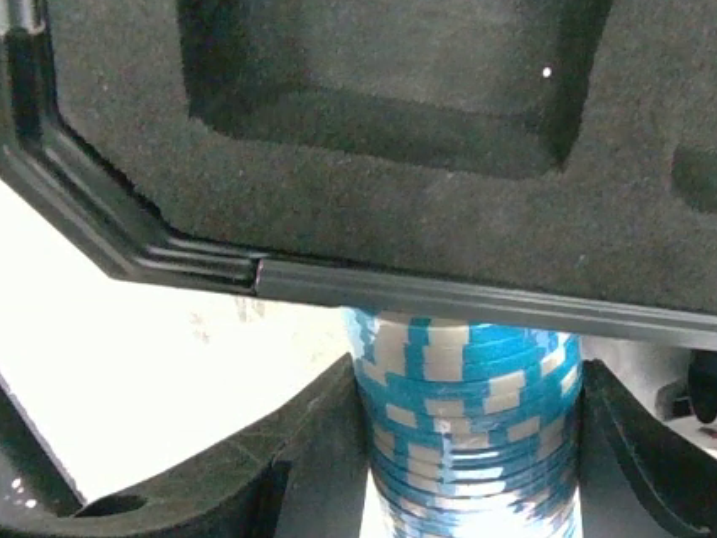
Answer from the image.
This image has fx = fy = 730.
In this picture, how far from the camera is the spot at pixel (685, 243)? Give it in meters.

Estimated at 0.078 meters.

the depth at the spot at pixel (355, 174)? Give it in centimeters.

Its depth is about 7.9 centimeters.

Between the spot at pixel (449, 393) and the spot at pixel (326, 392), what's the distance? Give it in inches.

Roughly 0.9 inches.

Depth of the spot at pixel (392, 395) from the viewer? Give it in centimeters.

Roughly 11.7 centimeters.

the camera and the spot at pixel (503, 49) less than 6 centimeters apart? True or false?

False.

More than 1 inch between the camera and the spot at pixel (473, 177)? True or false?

True.

